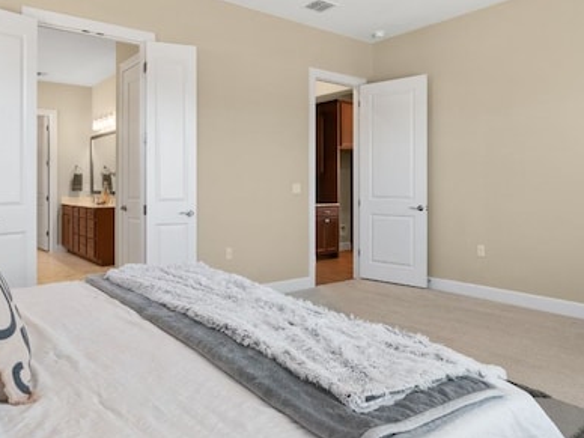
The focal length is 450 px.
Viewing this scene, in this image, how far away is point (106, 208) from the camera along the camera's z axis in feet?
19.2

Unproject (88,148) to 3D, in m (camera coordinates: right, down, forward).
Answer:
(-3.52, -1.22, 7.35)

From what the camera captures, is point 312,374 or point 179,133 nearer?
point 312,374

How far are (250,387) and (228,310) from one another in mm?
486

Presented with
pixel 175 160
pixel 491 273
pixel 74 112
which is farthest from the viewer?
pixel 74 112

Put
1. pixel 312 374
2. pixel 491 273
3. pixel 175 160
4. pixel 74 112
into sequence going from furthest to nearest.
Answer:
pixel 74 112 → pixel 491 273 → pixel 175 160 → pixel 312 374

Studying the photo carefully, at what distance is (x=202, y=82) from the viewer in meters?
4.18

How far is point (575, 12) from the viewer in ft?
14.1

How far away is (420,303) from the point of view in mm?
4647

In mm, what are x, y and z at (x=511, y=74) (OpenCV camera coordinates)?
(2064, -1403, 4692)

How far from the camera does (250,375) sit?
3.78ft

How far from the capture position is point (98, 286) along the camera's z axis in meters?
2.06

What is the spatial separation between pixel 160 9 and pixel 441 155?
3.30m

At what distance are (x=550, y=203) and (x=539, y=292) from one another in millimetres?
827

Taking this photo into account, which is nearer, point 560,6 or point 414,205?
point 560,6

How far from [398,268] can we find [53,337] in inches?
176

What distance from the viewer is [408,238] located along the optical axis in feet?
17.5

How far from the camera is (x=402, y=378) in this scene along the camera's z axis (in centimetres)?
114

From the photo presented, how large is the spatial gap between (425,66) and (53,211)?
593cm

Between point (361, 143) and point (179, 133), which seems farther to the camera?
point (361, 143)

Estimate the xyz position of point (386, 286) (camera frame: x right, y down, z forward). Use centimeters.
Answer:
(101, 74, 533)

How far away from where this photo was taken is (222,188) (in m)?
4.37

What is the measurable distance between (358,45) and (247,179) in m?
2.34
